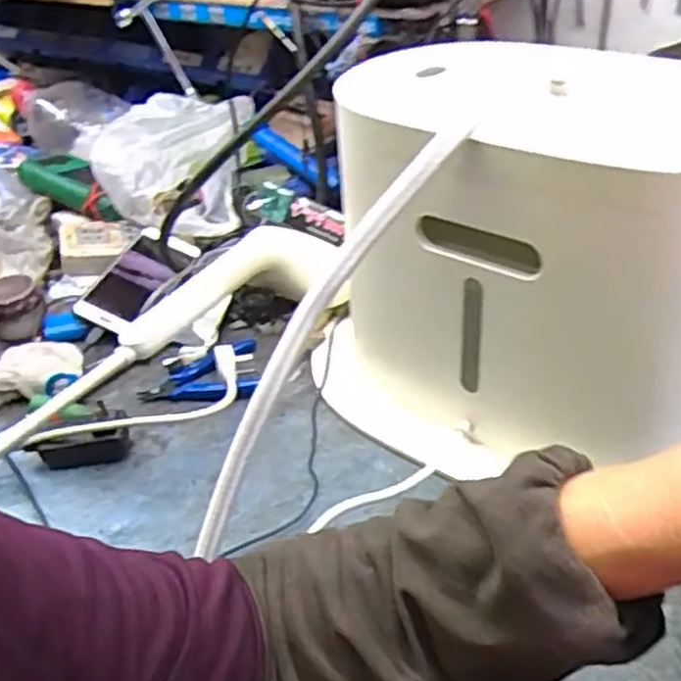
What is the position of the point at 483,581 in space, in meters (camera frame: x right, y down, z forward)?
(0.061, 0.103, 0.327)

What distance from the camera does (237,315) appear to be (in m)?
0.820

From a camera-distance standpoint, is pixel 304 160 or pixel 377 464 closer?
pixel 377 464

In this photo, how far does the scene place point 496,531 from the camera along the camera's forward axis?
322 millimetres

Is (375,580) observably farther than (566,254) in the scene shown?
No

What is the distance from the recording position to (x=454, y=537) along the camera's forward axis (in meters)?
0.343

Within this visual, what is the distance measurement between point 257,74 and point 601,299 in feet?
2.346

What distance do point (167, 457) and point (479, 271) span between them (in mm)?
312

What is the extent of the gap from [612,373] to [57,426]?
1.461ft

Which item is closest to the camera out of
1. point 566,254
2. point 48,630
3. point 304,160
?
point 48,630

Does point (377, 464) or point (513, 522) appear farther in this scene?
point (377, 464)

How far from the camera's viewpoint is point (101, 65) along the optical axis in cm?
125.2

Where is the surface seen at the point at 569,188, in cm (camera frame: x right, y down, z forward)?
(13.7, -9.1, 46.1)

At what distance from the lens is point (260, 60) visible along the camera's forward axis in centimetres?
105.9

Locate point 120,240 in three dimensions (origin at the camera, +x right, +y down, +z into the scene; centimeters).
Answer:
(-26.0, -11.8, 89.5)

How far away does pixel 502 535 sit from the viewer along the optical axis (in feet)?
1.045

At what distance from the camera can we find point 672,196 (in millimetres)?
448

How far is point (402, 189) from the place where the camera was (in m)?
0.468

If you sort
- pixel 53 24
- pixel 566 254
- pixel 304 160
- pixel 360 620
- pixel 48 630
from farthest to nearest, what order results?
1. pixel 53 24
2. pixel 304 160
3. pixel 566 254
4. pixel 360 620
5. pixel 48 630

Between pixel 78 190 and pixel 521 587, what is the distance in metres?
0.833

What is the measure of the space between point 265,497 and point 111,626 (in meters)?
0.303

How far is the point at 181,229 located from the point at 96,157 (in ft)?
0.486

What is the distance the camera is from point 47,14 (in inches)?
48.06
